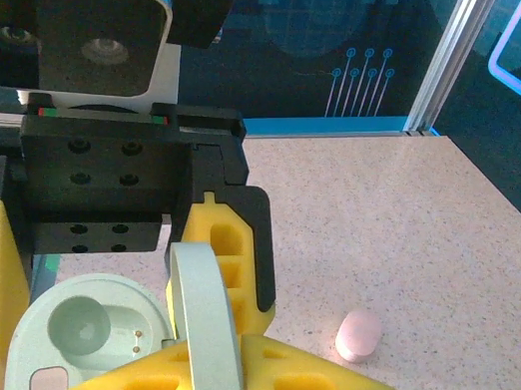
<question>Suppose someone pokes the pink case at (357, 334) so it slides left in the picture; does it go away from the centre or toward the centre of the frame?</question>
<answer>Toward the centre.</answer>
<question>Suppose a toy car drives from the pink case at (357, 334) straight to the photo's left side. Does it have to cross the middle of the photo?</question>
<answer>Yes.</answer>
